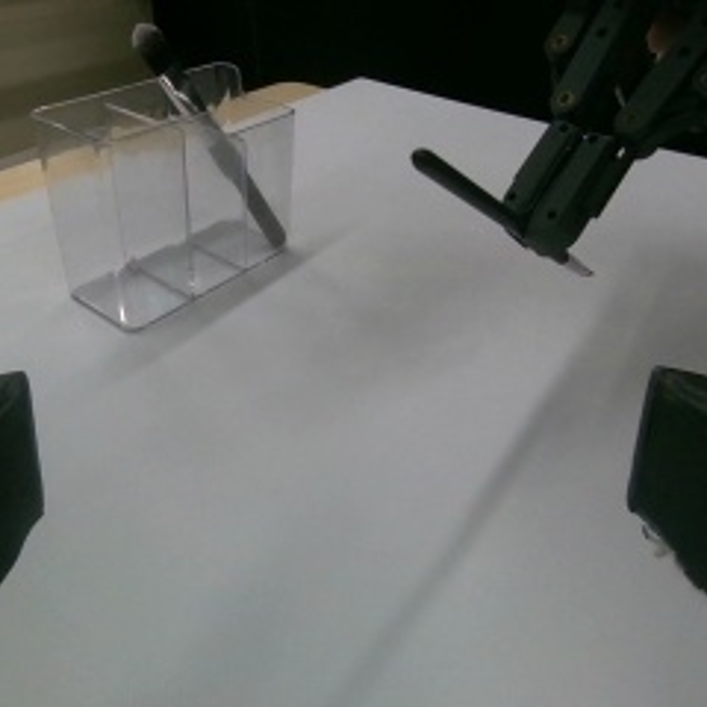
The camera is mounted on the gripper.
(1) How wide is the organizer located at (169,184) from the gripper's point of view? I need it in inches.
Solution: 5.2 inches
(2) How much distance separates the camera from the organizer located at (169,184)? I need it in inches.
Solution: 11.8 inches
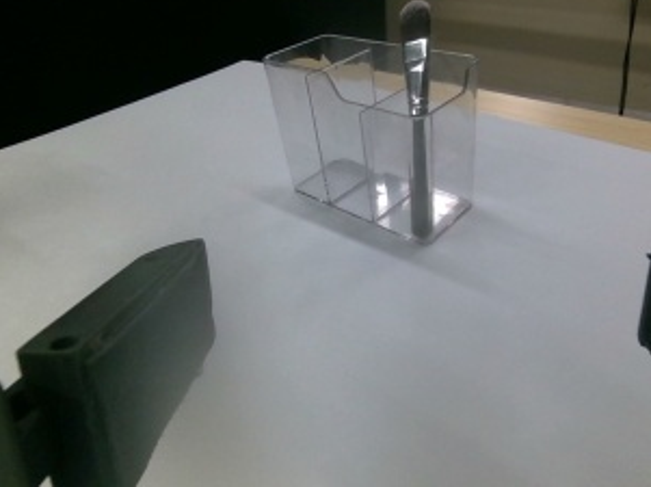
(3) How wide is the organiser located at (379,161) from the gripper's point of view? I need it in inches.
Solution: 5.2 inches
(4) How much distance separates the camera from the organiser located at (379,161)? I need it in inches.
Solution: 10.8 inches
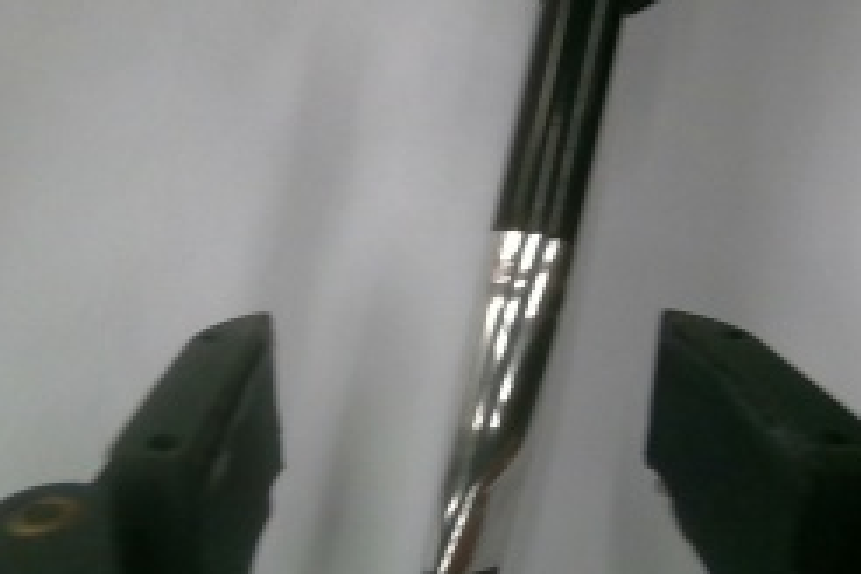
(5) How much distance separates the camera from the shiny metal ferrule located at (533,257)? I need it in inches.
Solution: 4.1 inches
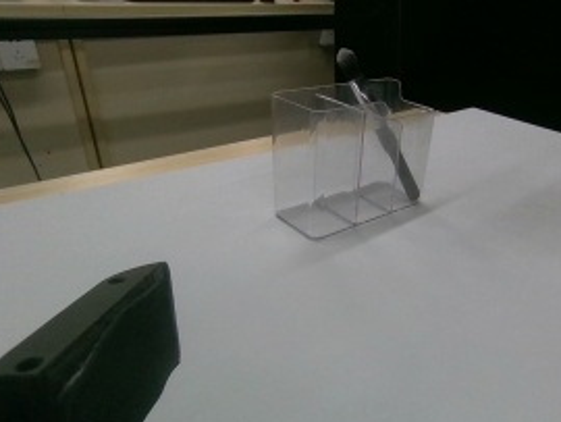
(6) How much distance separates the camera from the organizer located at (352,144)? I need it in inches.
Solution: 12.9 inches
